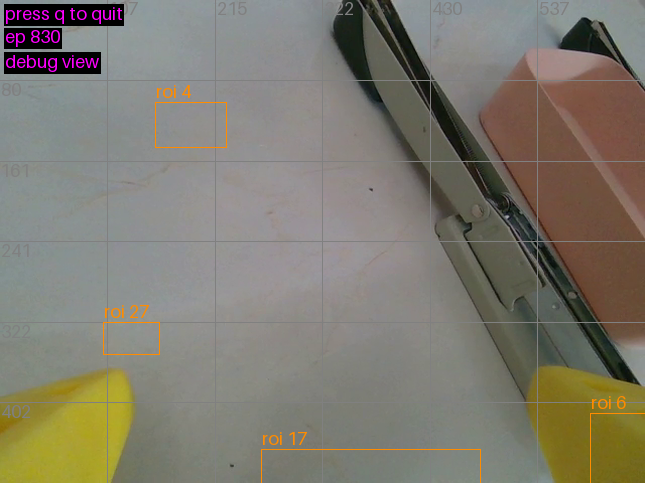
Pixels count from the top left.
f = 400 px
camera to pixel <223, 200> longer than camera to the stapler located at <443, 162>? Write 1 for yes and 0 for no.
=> 0
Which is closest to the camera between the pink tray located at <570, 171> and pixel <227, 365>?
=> Pixel <227, 365>
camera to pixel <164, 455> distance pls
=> 10.8 centimetres
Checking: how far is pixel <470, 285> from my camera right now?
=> 18.0 centimetres
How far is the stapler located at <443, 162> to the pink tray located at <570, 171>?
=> 7.7 centimetres
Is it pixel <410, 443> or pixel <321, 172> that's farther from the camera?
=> Pixel <321, 172>
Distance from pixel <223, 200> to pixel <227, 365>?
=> 6.1 centimetres
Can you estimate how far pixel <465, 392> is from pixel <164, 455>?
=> 11.2 centimetres
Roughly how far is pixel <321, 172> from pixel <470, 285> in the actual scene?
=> 8.5 centimetres
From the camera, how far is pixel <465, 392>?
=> 15.8 centimetres
